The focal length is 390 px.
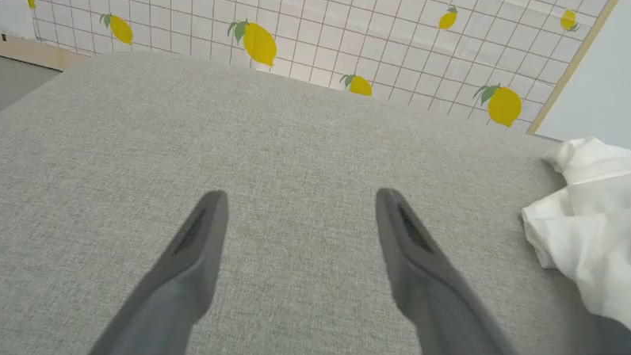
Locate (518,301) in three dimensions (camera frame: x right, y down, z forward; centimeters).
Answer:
(11.5, 7.1, 22.9)

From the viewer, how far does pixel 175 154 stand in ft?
0.903

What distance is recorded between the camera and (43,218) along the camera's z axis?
206mm

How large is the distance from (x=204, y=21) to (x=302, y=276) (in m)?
0.840

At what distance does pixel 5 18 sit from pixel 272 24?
70.0cm

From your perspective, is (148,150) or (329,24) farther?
(329,24)

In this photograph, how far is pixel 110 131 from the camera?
0.931 feet

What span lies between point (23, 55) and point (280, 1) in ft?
2.395

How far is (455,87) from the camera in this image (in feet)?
3.077

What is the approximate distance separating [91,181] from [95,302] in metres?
0.092

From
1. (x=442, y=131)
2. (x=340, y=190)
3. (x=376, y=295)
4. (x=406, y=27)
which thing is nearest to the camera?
(x=376, y=295)

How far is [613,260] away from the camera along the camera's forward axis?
0.224 metres

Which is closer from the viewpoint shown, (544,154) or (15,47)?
(544,154)

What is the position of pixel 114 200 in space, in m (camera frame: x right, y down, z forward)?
(-0.122, 0.014, 0.228)

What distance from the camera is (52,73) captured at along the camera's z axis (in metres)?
0.981

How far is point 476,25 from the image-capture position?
85.3 centimetres

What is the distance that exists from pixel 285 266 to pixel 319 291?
23mm

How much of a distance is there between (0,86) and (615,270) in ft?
4.004

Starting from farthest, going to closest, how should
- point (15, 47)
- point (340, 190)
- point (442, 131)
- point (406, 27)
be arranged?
point (15, 47) > point (406, 27) > point (442, 131) > point (340, 190)

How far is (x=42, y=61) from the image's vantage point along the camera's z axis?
3.262ft

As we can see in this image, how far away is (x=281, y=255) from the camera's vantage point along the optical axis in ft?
0.730

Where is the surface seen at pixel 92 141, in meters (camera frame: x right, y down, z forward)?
(-0.162, -0.026, 0.270)

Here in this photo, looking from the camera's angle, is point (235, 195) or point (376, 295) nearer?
point (376, 295)
